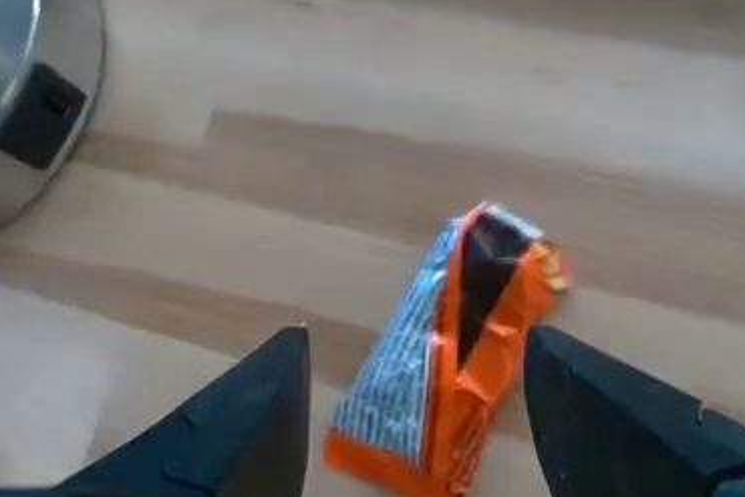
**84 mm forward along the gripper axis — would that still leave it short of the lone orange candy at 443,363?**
No.

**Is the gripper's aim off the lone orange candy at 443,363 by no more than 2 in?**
Yes.

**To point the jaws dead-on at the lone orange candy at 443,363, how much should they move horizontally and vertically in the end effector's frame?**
9 mm to the right / 30 mm down.

